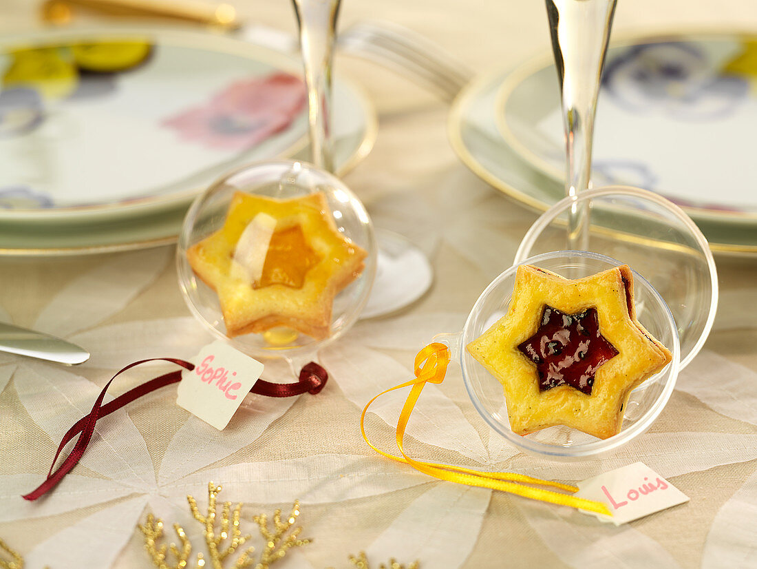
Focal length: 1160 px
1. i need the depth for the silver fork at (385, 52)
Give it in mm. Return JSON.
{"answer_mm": 653}
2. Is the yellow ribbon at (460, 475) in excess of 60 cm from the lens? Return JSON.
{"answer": false}
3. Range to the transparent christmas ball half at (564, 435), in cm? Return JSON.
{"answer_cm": 40.0}
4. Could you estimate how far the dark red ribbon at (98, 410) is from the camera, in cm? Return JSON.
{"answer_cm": 42.5}
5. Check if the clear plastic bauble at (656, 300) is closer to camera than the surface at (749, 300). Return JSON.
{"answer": true}
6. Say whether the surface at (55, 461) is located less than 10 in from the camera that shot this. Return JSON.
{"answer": false}
